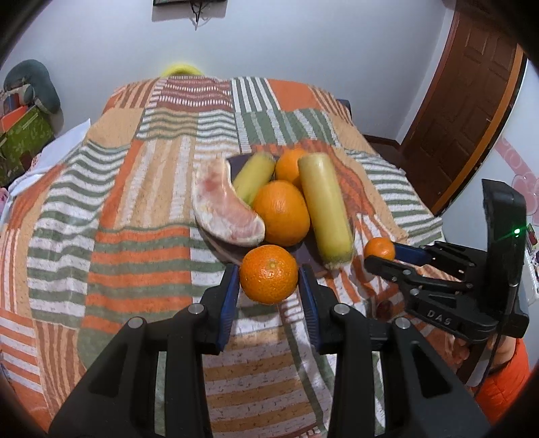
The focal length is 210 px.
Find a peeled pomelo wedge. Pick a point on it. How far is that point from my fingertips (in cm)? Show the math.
Where the fingertips would meet: at (270, 271), depth ≈ 13.1 cm
Peeled pomelo wedge: at (221, 213), depth ≈ 17.5 cm
Ahead = object depth - fingertip depth = 17.5 - 13.1 = 4.4 cm
Right of the fingertips ≈ -4.2 cm
Down from the fingertips ≈ -3.8 cm
Distance = √(ahead² + right² + down²) = √(4.4² + (-4.2)² + (-3.8)²) = 7.2 cm
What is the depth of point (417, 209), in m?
0.325
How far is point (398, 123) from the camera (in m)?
1.694
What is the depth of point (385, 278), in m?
0.158
